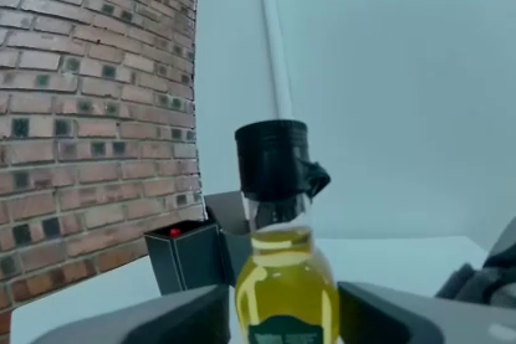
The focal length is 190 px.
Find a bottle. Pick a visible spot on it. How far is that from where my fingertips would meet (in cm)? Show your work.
Where the fingertips would meet: at (288, 278), depth ~ 11.0 cm
Bottle: at (285, 294), depth ~ 8.2 cm
Forward = object depth - fingertip depth = 8.2 - 11.0 = -2.8 cm
Right of the fingertips ~ -0.3 cm
Down from the fingertips ~ -0.5 cm
Distance = sqrt(forward**2 + right**2 + down**2) = sqrt((-2.8)**2 + (-0.3)**2 + (-0.5)**2) = 2.9 cm
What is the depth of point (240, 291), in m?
0.09
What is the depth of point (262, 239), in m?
0.09
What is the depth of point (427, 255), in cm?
29.6
